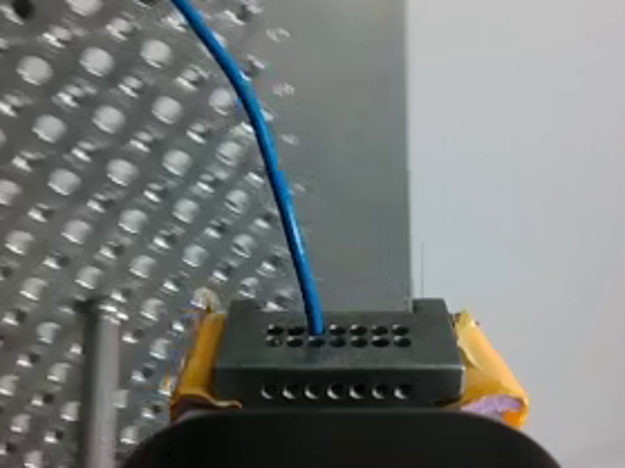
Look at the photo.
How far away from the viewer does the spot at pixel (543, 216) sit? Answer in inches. 44.9
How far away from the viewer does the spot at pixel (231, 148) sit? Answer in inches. 10.1
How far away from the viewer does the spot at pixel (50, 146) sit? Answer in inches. 9.4
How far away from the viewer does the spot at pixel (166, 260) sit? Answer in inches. 10.5
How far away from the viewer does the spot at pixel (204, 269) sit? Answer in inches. 10.8
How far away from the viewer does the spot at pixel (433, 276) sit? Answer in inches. 44.3
